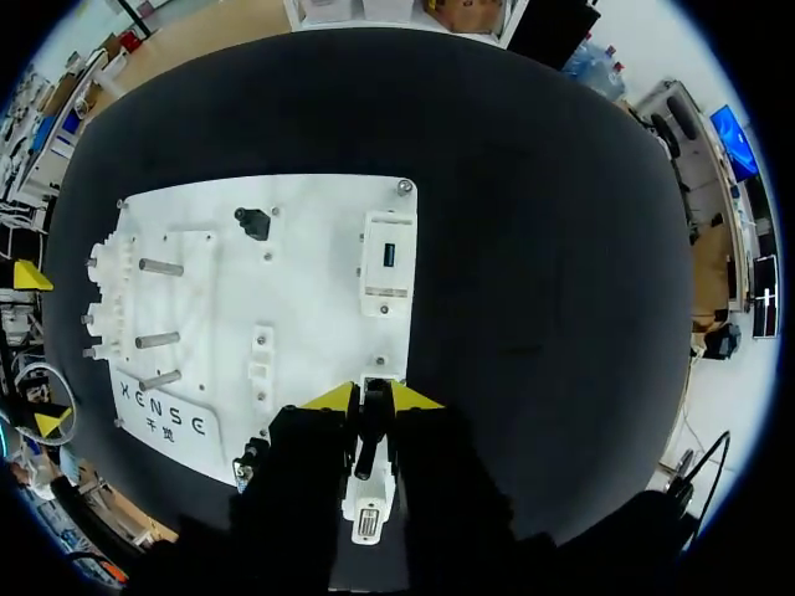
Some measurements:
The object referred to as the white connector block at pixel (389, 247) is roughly 2.3 inches long.
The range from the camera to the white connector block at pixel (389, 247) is 5.4 inches.
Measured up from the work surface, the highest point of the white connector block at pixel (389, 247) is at 1.1 inches.
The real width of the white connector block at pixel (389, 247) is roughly 1.1 inches.
